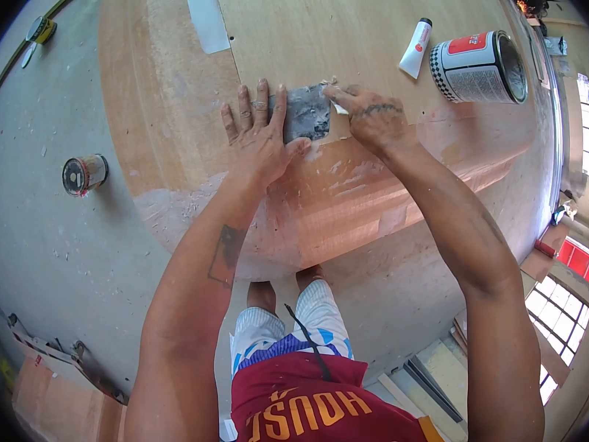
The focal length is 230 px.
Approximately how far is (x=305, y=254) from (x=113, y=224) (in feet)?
3.045

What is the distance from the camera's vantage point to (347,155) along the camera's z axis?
40.4 centimetres

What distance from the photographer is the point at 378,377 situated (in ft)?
6.389

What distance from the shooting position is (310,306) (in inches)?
24.19

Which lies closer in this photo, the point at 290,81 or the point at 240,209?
the point at 240,209

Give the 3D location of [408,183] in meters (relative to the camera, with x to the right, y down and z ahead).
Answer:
(0.147, -0.048, 0.263)

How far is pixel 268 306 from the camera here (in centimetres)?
75.4

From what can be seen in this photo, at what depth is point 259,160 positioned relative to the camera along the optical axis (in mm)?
302

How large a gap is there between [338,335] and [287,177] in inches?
16.64

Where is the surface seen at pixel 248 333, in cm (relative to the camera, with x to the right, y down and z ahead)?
(-13.5, 32.1, 58.4)

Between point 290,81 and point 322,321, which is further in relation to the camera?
point 322,321

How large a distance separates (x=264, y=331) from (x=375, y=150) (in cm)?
54.1

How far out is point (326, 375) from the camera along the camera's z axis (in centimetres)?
42.3

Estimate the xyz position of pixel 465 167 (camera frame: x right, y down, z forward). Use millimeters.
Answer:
(485, -151, 495)

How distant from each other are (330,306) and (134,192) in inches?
25.15

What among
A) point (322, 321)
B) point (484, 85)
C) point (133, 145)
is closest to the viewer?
point (484, 85)

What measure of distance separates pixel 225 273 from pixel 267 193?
20.1cm

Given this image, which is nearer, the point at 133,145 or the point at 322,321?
the point at 133,145

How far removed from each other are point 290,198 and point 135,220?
0.879m

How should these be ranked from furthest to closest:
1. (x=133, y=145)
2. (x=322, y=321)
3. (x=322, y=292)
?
1. (x=322, y=292)
2. (x=322, y=321)
3. (x=133, y=145)

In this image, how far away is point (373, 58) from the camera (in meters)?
0.341

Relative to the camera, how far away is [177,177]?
0.365 m

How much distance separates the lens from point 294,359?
45.5 cm
